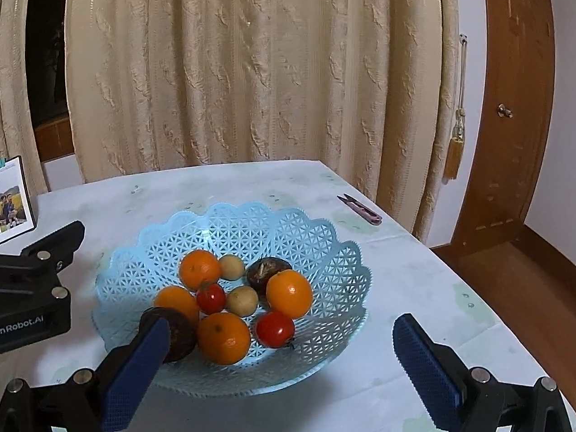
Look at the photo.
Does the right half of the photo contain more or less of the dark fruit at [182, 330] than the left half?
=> Less.
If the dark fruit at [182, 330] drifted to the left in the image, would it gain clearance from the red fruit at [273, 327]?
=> Yes.
